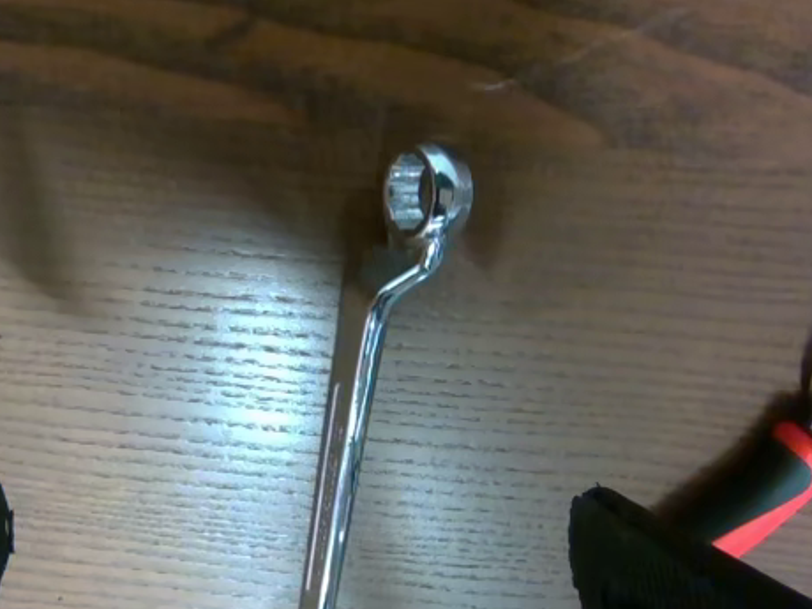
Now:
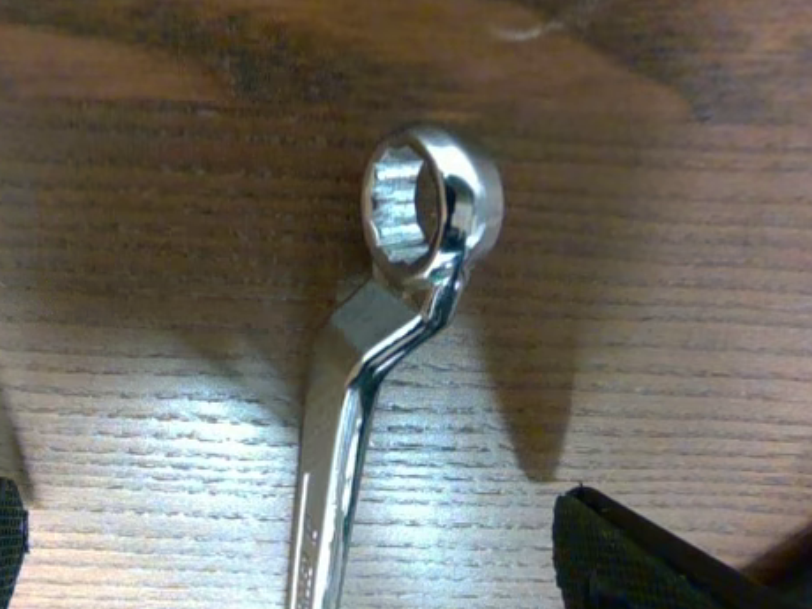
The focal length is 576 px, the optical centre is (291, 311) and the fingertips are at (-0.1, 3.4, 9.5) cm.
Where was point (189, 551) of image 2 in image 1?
[243, 457]
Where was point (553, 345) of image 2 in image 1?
[514, 302]
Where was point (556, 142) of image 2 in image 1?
[515, 157]
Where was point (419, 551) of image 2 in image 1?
[417, 467]
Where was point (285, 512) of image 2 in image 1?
[318, 427]
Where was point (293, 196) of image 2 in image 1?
[336, 189]
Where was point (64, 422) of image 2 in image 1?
[162, 347]
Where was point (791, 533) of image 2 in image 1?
[704, 467]
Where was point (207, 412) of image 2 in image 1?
[266, 342]
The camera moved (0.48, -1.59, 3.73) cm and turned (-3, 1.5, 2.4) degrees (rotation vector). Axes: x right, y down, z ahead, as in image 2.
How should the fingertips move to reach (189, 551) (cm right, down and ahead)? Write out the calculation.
In image 1: (243, 457)
Lens distortion: small
With the camera's turn undone = (243, 457) rotated by (3, -1.5, -2.4) degrees = (234, 428)
Shift in y = 428 - 551 = -123 px
Pixels from centre = 428 - 311 = 117 px
Depth = (focal length * move down - pixels from centre * move ahead) / shift = (576 * (-1.59) - 117 * 3.73) / (-123) = (-915.84 - 436.41) / (-123) = -1352.25 / (-123) = 11.0 cm
Right of the camera = (x - centre x) * depth / focal length = (189 - 291) * 11.0 / 576 = -1.9 cm
Down from the camera = (y - centre y) * depth / focal length = (551 - 311) * 11.0 / 576 = 4.6 cm
From the fingertips = (right, down, depth) - fingertips = (-1.9, 4.6, 11.0) - (-0.1, 3.4, 9.5) = (-1.8, 1.2, 1.5) cm
Would the fingertips close on that exact spot? maybe
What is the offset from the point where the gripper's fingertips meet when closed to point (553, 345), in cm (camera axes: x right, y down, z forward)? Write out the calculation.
In image 1: (514, 302)
Lens distortion: small
With the camera's turn undone = (514, 302) rotated by (3, -1.5, -2.4) degrees = (496, 263)
Shift in y = 263 - 345 = -82 px
Pixels from centre = 263 - 311 = -48 px
Depth = (focal length * move down - pixels from centre * move ahead) / shift = (576 * (-1.59) - (-48) * 3.73) / (-82) = (-915.84 - (-179.04)) / (-82) = -736.8 / (-82) = 9.0 cm
Right of the camera = (x - centre x) * depth / focal length = (553 - 291) * 9.0 / 576 = 4.1 cm
Down from the camera = (y - centre y) * depth / focal length = (345 - 311) * 9.0 / 576 = 0.5 cm
From the fingertips = (right, down, depth) - fingertips = (4.1, 0.5, 9.0) - (-0.1, 3.4, 9.5) = (4.2, -2.9, -0.5) cm
Would the fingertips close on that exact spot? no
